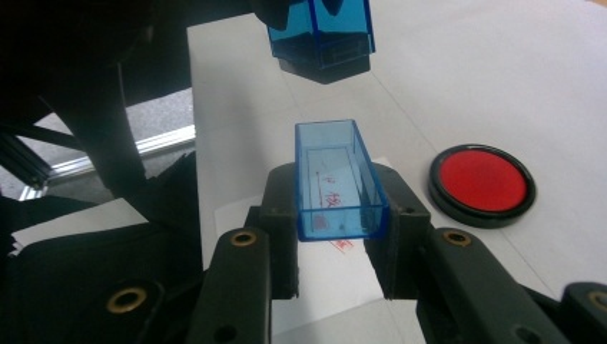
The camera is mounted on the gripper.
### For the stamp at (322, 36) and the surface at (453, 273), whose distance to the camera is larger?
the stamp at (322, 36)

### What's the range from the camera to the surface at (93, 293)? Roughly is fine. Don't use digits.
two hundred sixteen millimetres

### What's the extra depth of the surface at (186, 144) beyond the surface at (433, 136)? Roughly is fine. Don't use digits.
nine hundred sixty-seven millimetres

